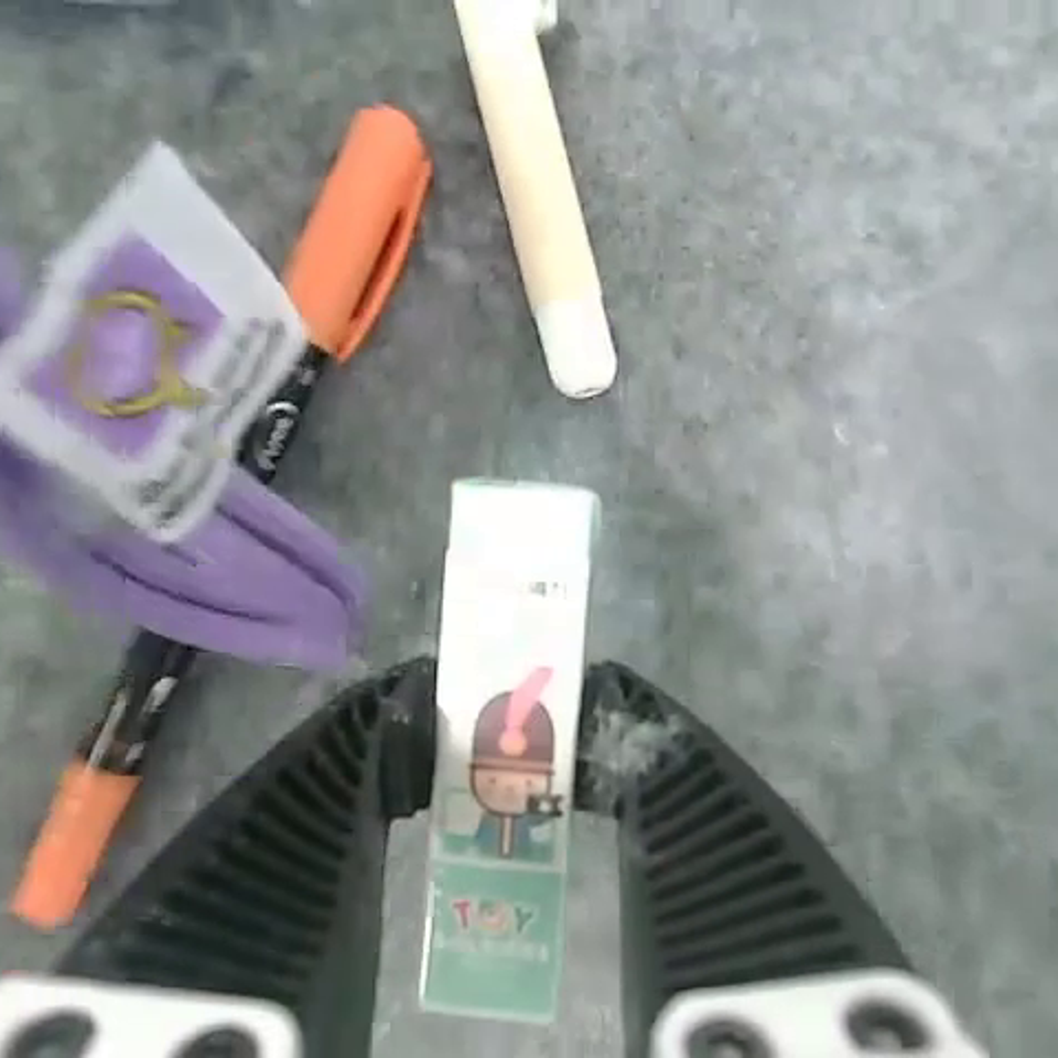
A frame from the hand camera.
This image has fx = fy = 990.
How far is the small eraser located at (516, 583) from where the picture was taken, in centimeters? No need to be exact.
about 12 cm

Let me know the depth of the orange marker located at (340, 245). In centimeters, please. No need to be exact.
about 16 cm

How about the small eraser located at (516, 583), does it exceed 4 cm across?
no

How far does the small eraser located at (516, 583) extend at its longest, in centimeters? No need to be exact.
about 7 cm

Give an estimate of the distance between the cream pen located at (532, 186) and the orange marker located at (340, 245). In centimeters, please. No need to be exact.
about 3 cm

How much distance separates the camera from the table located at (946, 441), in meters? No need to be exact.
about 0.18 m

